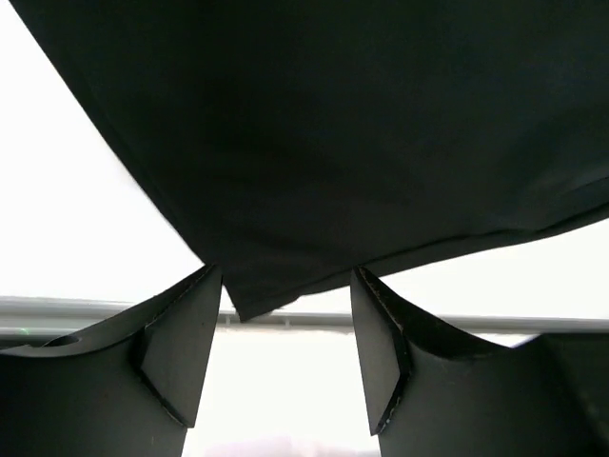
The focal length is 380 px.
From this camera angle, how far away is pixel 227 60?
0.150m

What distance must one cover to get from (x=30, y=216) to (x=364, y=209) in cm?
18.7

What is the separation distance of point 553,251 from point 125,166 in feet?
1.011

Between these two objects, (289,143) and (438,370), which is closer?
(438,370)

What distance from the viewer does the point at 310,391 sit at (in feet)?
1.417

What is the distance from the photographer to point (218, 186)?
0.653ft

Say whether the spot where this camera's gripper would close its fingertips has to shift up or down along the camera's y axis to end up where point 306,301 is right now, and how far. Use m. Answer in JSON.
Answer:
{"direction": "down", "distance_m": 0.038}

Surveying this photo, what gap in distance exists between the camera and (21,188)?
18.7 centimetres

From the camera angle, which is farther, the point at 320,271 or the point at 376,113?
the point at 320,271

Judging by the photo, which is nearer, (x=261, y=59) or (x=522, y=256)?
(x=261, y=59)

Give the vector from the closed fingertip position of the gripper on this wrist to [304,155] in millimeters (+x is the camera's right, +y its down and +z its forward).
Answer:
(9, -55, 39)

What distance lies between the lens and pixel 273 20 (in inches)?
5.56

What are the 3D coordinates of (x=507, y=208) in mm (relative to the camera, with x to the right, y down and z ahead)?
(134, -15, 236)

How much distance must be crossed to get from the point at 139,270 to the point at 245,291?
0.242ft

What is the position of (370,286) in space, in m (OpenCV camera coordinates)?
(0.023, 0.017, 0.117)

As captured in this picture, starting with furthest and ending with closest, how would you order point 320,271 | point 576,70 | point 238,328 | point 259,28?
point 238,328, point 320,271, point 576,70, point 259,28

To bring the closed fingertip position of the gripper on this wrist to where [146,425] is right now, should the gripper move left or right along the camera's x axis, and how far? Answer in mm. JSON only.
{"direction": "left", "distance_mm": 27}

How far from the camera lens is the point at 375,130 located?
0.594ft

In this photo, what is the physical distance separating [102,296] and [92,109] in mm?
149

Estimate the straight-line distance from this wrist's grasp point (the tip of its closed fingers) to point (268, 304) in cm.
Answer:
14.4

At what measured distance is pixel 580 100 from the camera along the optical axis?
0.182m

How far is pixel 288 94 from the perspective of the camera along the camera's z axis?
163 mm

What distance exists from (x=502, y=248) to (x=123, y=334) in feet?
0.900

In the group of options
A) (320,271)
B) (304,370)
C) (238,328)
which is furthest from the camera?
(304,370)

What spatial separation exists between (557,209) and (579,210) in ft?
0.062

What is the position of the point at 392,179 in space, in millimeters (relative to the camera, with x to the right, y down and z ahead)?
(53, -29, 206)

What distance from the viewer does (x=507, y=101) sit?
177 mm
